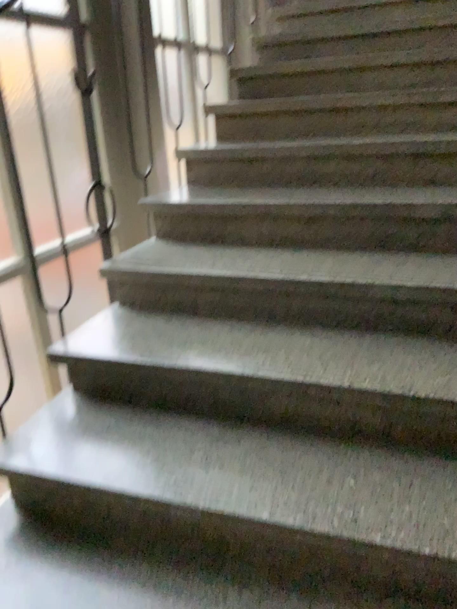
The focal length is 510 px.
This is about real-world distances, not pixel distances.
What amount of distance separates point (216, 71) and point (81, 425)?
228 centimetres

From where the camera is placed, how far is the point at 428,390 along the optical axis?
1.18 metres

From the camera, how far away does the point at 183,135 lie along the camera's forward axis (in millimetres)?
2932

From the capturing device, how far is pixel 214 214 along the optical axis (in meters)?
1.86

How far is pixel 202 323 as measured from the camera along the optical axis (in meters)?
1.59

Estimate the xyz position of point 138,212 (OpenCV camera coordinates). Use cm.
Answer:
(-45, -43, 255)

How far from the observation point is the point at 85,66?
2.36 m

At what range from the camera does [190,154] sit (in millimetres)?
2143

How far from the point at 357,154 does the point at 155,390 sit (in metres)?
1.17

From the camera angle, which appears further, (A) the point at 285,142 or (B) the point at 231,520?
(A) the point at 285,142

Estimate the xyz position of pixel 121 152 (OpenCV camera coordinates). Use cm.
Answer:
(-51, -70, 245)

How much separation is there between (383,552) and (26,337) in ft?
3.56

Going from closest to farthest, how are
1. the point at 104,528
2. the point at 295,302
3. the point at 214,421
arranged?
the point at 104,528
the point at 214,421
the point at 295,302

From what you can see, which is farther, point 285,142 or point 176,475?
point 285,142

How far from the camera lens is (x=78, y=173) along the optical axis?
249 cm

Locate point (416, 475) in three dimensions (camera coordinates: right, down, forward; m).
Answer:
(0.42, 0.39, 1.13)

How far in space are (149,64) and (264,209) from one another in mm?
1105

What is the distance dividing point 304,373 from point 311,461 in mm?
212

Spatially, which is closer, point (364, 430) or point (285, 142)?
point (364, 430)

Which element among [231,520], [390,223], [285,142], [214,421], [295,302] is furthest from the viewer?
[285,142]

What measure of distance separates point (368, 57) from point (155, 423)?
1972mm

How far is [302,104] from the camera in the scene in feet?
7.25

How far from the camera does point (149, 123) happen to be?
8.09 feet
